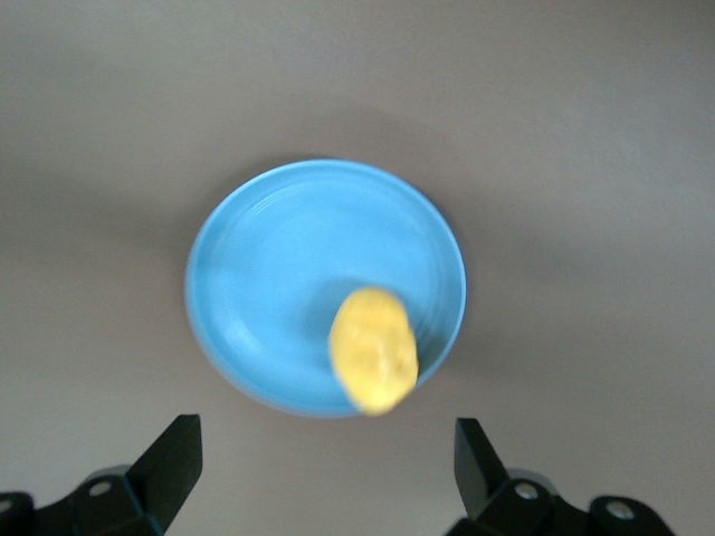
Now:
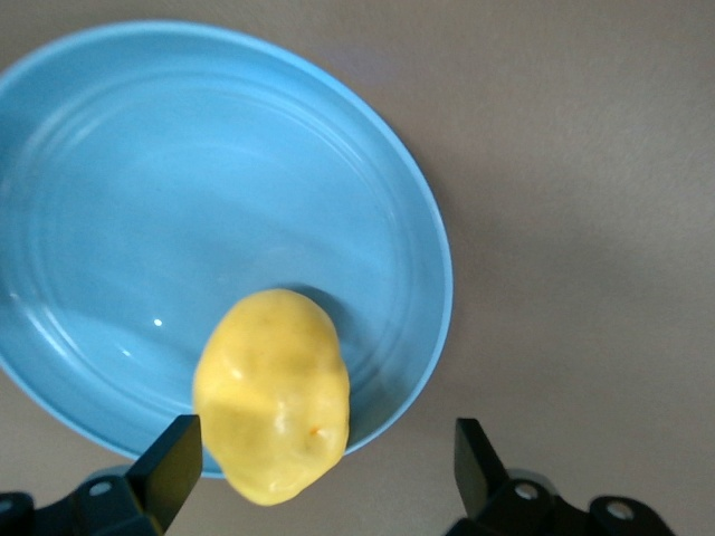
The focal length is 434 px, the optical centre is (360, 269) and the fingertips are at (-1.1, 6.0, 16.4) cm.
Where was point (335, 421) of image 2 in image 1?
[411, 355]
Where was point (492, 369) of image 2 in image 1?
[497, 323]
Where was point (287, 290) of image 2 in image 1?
[373, 287]
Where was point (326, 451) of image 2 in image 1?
[409, 372]
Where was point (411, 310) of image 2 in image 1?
[442, 292]
